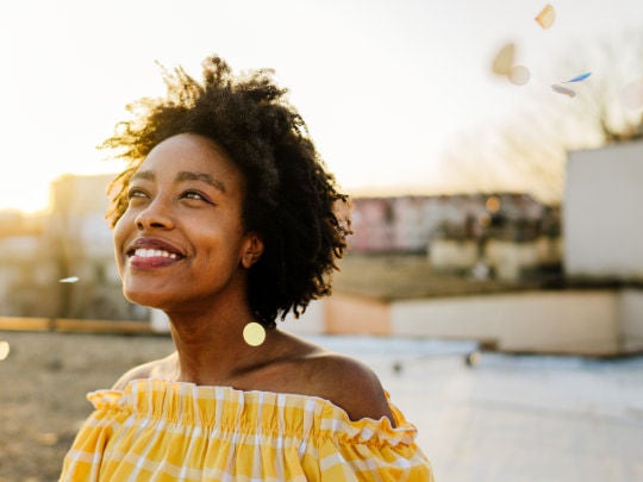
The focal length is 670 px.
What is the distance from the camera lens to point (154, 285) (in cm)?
154

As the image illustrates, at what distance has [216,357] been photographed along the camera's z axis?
1684 mm

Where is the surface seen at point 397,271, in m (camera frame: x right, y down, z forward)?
(2.26, 0.94, 20.63)

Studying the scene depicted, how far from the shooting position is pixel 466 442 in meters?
5.40

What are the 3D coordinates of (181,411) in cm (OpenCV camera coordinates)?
(-35, 42, 165)

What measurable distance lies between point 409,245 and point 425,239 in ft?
3.42

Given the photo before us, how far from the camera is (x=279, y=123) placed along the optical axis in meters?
1.73

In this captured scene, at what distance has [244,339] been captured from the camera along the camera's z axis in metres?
1.68

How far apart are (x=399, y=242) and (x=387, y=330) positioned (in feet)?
76.3

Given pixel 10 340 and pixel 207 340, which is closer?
pixel 207 340

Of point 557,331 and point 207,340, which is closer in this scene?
point 207,340

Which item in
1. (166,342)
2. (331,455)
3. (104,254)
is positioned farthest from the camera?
(104,254)

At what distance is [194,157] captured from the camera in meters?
1.63

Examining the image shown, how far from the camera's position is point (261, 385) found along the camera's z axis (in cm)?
159

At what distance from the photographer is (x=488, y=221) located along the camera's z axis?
21124 mm

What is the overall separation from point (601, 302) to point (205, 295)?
16185 mm

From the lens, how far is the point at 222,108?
1.68 metres

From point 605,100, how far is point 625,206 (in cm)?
1506

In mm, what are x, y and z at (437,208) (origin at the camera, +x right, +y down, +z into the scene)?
(6109, -1710, 36441)

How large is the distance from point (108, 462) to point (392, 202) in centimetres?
3508

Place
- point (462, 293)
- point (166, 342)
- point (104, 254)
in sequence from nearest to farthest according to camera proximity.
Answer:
point (166, 342)
point (462, 293)
point (104, 254)

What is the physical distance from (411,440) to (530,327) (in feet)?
45.8
